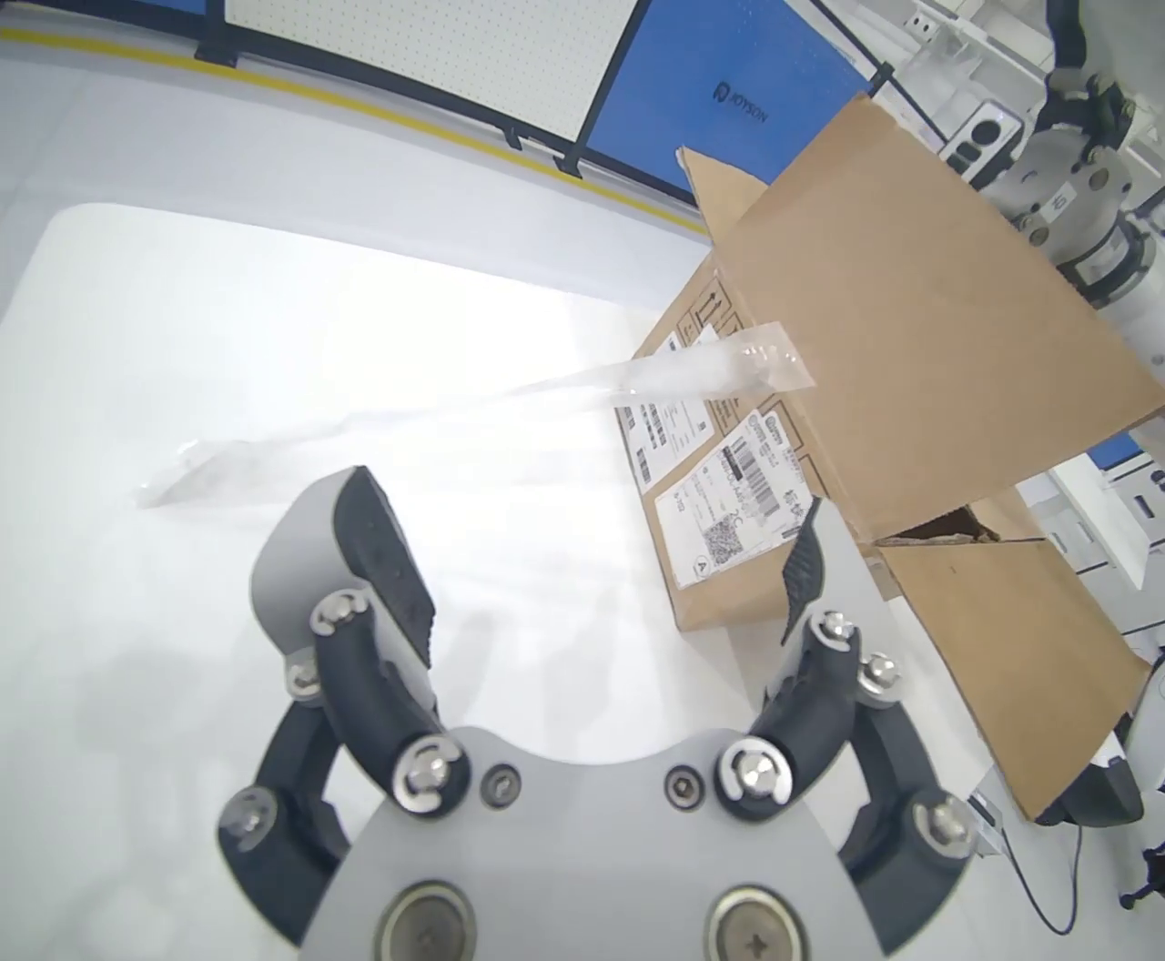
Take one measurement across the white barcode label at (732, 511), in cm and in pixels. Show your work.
Real size ≈ 8.1 cm
Opposite edges: (708, 455), (752, 556)
Size in pixels = √((752 − 708)² + (556 − 455)²) = 110 px
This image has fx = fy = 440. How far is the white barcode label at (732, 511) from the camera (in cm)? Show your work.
Distance = focal length × real size ÷ size in pixels = 440 × 8.1 ÷ 110 = 32.4 cm
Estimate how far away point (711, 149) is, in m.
2.42
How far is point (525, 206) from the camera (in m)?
1.86
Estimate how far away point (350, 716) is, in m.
0.06
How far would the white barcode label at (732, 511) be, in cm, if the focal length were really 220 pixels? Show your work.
Distance = focal length × real size ÷ size in pixels = 220 × 8.1 ÷ 110 = 16.2 cm
